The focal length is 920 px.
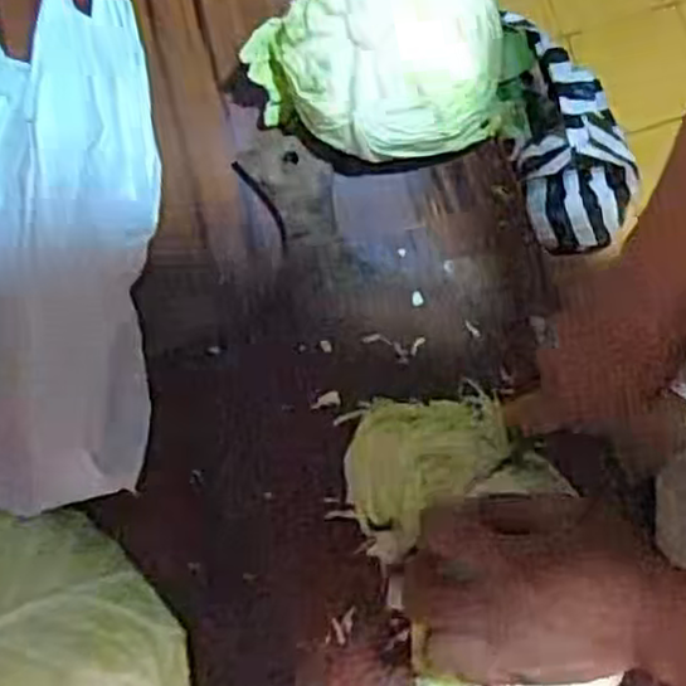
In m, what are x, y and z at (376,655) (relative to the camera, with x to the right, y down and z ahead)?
(0.023, 0.180, 0.575)

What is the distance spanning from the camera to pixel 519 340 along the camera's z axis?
1.964 ft

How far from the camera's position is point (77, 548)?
59.3 centimetres

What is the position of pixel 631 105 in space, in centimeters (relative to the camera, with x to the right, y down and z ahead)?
(44.0, -36.2, 132.7)

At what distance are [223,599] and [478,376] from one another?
0.669 ft

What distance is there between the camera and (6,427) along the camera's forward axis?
0.596 metres

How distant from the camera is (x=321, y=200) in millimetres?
631

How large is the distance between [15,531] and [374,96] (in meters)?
0.329

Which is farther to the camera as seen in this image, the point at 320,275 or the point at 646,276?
the point at 320,275

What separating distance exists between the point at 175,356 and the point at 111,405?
47mm

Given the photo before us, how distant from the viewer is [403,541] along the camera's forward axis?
0.574 metres

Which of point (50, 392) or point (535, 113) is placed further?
point (535, 113)

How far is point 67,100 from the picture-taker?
1.911 ft

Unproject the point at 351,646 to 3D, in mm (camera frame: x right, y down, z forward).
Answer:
(9, 175, 579)

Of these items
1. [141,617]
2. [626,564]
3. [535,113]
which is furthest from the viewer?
[535,113]

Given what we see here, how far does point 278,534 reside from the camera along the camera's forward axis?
602 mm

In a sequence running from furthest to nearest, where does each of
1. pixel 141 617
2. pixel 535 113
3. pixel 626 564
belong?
pixel 535 113 → pixel 141 617 → pixel 626 564

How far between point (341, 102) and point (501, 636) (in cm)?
32.0

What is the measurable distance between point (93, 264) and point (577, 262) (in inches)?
32.55

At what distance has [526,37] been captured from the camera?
3.874 feet

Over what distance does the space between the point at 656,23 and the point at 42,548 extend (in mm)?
1224

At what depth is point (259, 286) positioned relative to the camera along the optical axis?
626 millimetres
